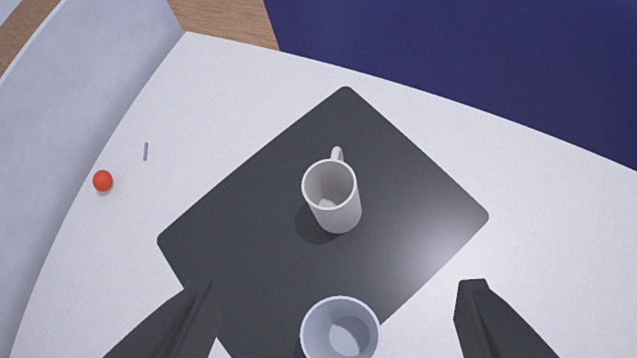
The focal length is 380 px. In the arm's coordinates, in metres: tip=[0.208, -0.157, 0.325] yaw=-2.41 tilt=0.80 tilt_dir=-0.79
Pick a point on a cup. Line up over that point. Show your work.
Cup: at (340, 335)
Where the gripper would land if lowered vertically: (371, 329)
Offset right in the image ≈ -0.043 m
Offset up in the image ≈ -0.007 m
Image right, in the arm's axes = (cos(yaw), sin(yaw)) = (cos(-2.41), sin(-2.41)) = (-0.744, -0.668)
Image up, in the arm's axes = (-sin(yaw), cos(yaw)) = (0.668, -0.744)
Move = offset right * image right + offset up * image up = -0.043 * (-0.744, -0.668) + (-0.007) * (0.668, -0.744) = (0.027, 0.034) m
Target = tip + move = (0.208, -0.157) + (0.027, 0.034) = (0.235, -0.123) m
Distance to move = sqrt(0.027^2 + 0.034^2) = 0.043 m
Already lined up (within 0.02 m)? 0.043 >= 0.02, so no
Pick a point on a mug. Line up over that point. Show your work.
Mug: at (332, 191)
Where the gripper would land if lowered vertically: (371, 329)
Offset right in the image ≈ -0.055 m
Offset up in the image ≈ 0.200 m
Image right, in the arm's axes = (cos(yaw), sin(yaw)) = (cos(-2.41), sin(-2.41)) = (-0.744, -0.668)
Image up, in the arm's axes = (-sin(yaw), cos(yaw)) = (0.668, -0.744)
Move = offset right * image right + offset up * image up = -0.055 * (-0.744, -0.668) + 0.200 * (0.668, -0.744) = (0.175, -0.112) m
Target = tip + move = (0.208, -0.157) + (0.175, -0.112) = (0.383, -0.269) m
Distance to move = sqrt(0.175^2 + (-0.112)^2) = 0.208 m
Already lined up (within 0.02 m)? 0.208 >= 0.02, so no
